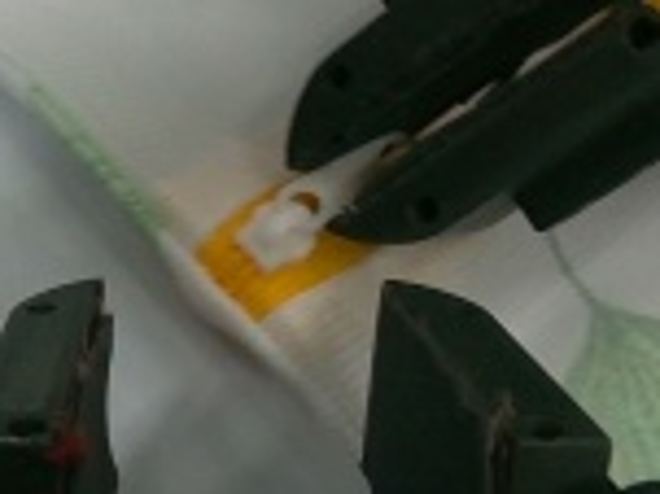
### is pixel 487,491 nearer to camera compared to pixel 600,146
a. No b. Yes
b

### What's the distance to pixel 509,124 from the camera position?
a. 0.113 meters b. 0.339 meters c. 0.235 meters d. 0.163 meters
a

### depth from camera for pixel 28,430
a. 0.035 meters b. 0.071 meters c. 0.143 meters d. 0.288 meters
b

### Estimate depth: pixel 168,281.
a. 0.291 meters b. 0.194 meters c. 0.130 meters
c

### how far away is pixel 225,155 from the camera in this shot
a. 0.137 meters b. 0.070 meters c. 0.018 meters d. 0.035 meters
a

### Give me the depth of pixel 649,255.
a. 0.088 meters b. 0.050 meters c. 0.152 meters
c

